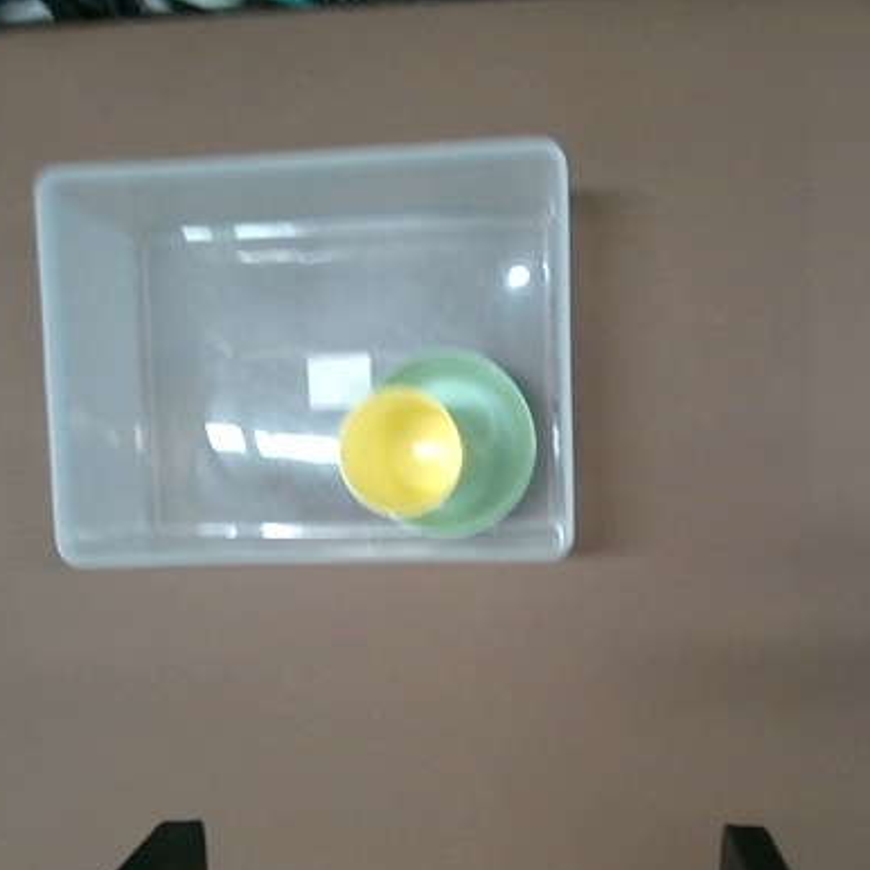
Operator: What gripper opening do I need for the cup located at <402, 449>?
Robot: The estimated width of the cup located at <402, 449> is 0.073 m.
Operator: Camera-wise, the box located at <98, 359> or the cup located at <402, 449>, which is closer?
Robot: Measured from the camera, the closer of the box located at <98, 359> and the cup located at <402, 449> is the cup.
Operator: In this picture, how far from the camera is the bowl located at <496, 436>?
Robot: The distance from the camera to the bowl located at <496, 436> is 0.554 m.
